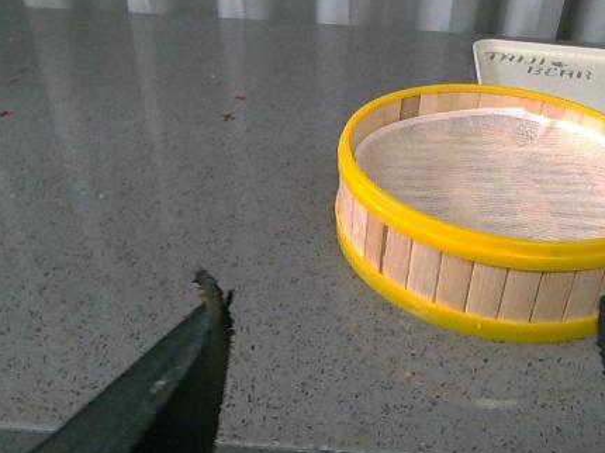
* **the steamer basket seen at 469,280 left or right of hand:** right
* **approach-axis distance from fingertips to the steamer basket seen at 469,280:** 6.2 in
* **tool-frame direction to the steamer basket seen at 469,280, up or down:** down
